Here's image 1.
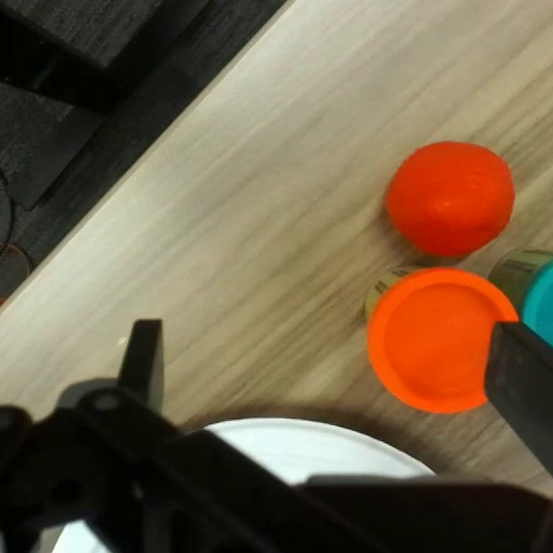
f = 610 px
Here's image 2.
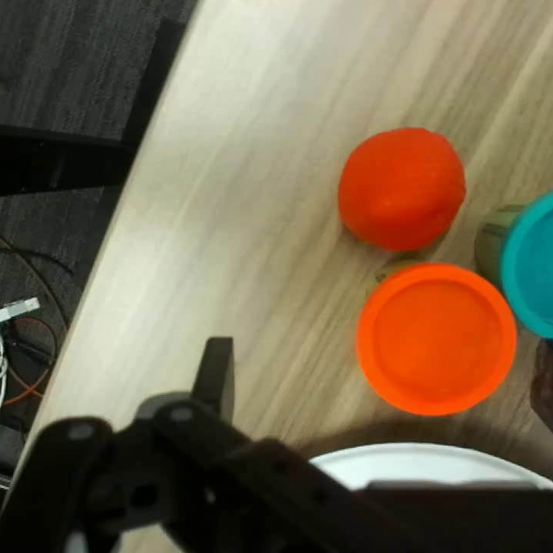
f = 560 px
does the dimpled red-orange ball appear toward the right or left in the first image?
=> Right
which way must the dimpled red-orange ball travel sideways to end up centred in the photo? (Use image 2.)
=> Left
